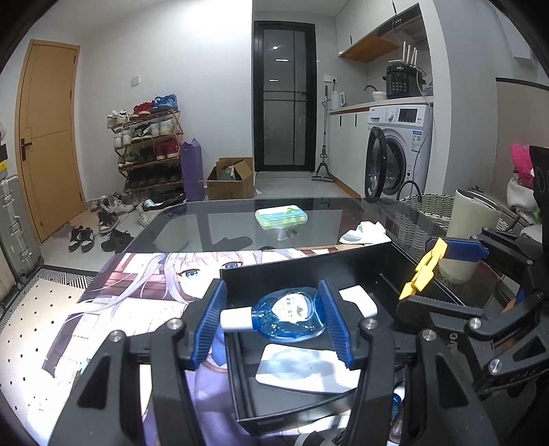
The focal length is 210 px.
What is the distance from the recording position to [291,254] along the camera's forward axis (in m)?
0.31

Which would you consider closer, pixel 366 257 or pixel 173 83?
pixel 366 257

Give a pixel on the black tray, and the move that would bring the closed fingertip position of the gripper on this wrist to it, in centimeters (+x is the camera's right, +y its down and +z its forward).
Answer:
(343, 255), offset (6.6, -0.9, 5.9)

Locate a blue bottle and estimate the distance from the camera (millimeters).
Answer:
[286, 315], 100 millimeters

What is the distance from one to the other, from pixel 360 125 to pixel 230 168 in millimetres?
1186

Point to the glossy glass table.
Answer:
(219,223)

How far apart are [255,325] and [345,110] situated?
7.335 ft

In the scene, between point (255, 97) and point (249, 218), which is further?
point (255, 97)

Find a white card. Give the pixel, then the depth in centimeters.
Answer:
(302, 368), 14.2 centimeters

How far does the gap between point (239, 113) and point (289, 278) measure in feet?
6.19

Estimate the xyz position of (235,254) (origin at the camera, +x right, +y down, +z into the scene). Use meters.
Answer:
(-0.057, 0.040, 0.313)

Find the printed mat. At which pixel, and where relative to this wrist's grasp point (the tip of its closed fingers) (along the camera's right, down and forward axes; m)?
(144, 288), offset (-0.171, 0.045, 0.103)

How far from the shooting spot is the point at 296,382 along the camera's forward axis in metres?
0.13

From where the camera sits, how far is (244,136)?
1805 mm

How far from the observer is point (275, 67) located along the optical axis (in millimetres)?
2011

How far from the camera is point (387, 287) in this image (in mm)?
200

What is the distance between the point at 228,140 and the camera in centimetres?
180.4

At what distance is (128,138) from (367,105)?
202.7cm

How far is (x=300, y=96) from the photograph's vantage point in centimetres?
220.5

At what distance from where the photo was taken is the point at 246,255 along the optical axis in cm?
31.1

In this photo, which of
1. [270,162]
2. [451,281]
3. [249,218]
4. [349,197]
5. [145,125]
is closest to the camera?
[451,281]

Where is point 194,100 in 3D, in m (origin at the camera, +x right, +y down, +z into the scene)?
(-0.726, -1.173, 1.583)
